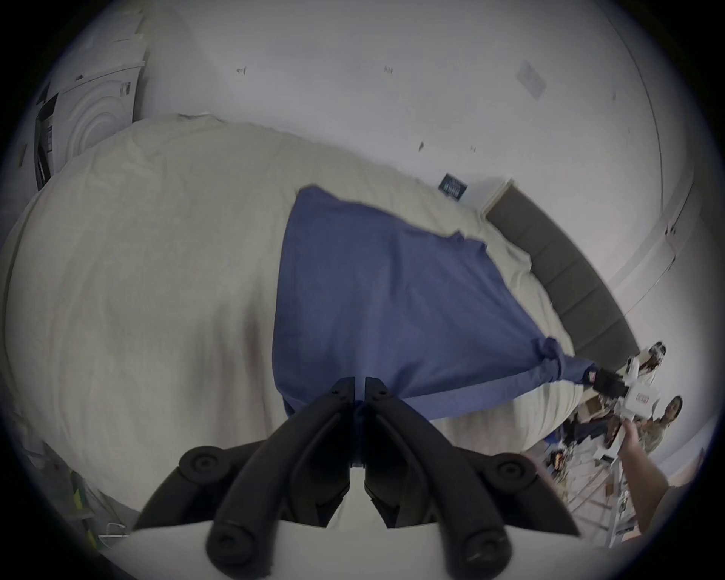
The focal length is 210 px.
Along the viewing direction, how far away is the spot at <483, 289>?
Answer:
Approx. 19.0 inches
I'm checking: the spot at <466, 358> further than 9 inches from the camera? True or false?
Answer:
True
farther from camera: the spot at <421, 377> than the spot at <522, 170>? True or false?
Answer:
False
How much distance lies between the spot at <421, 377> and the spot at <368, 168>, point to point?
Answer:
Approx. 30.0 inches
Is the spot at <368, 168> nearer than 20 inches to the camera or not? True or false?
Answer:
False
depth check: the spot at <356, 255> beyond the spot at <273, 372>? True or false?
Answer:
True
